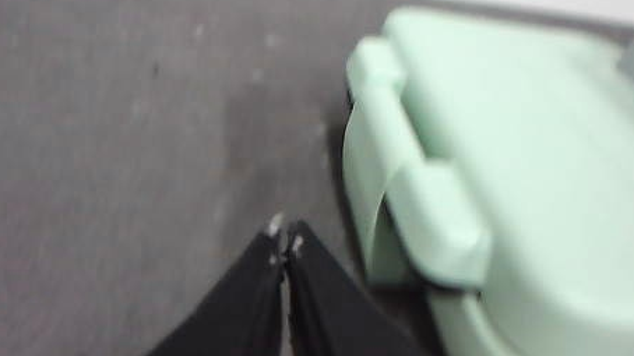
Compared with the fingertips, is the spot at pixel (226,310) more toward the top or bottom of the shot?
The spot at pixel (226,310) is nearer the bottom of the shot than the fingertips.
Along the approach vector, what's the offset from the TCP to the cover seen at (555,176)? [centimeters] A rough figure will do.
About 13 centimeters.
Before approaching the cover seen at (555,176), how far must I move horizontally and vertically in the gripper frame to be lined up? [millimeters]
The gripper should go 112 millimeters to the right and 56 millimeters down.
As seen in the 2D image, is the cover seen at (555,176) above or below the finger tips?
In the 2D image, the cover seen at (555,176) is above the finger tips.
